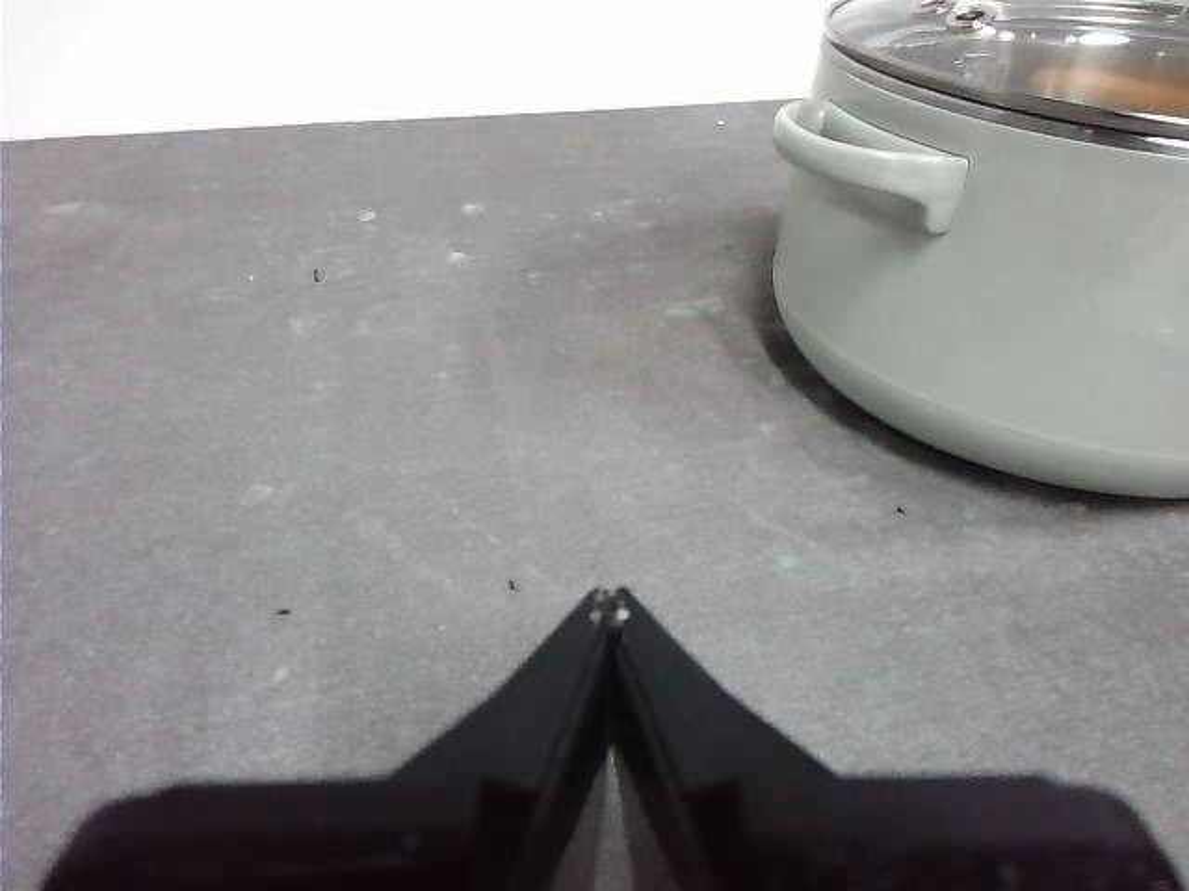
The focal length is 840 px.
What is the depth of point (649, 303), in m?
0.450
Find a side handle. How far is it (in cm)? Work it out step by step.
Position in the image: (914, 167)
Opposite edges: (775, 123), (958, 200)
Apparent size = √((958 − 775)² + (200 − 123)²) = 199 px
Real size ≈ 6.7 cm
Distance = focal length × real size / apparent size = 840 × 6.7 / 199 = 28.3 cm
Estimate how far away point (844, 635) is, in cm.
27.1
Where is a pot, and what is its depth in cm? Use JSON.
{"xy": [979, 270], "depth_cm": 28.1}
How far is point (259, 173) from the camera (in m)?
0.593
